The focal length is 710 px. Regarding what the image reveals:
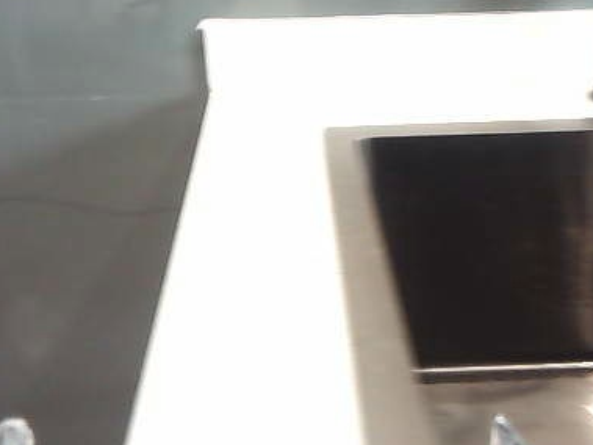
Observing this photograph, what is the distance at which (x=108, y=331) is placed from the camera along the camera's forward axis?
74.7 centimetres

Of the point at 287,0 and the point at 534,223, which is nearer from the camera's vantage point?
the point at 534,223

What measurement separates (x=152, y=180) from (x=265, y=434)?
446mm

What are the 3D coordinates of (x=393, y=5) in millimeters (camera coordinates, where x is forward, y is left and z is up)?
(600, -84, 188)

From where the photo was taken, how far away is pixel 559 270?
0.543 m

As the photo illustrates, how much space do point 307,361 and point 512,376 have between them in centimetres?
34.4

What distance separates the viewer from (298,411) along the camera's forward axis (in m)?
0.265

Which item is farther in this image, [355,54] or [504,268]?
[355,54]

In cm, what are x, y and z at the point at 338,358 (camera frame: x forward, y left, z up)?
(29.1, -1.7, -5.4)

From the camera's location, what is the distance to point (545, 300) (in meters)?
0.554

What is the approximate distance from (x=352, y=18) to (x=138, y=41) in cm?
18.6

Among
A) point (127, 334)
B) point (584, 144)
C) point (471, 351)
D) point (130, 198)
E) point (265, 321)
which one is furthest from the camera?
point (127, 334)

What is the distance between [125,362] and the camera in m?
0.767

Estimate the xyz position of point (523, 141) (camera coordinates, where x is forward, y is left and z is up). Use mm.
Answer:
(497, -161, 57)

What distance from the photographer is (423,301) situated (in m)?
0.552

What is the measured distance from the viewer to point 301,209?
40.5 centimetres

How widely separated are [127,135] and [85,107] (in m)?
0.044

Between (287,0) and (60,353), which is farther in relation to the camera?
(60,353)

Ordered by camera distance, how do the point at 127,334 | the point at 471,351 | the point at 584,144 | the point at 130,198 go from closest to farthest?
1. the point at 584,144
2. the point at 471,351
3. the point at 130,198
4. the point at 127,334

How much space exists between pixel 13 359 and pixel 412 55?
1.662 feet

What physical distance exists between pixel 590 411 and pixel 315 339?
339 mm

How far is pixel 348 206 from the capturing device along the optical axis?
16.04 inches

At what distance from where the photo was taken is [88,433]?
2.660 feet
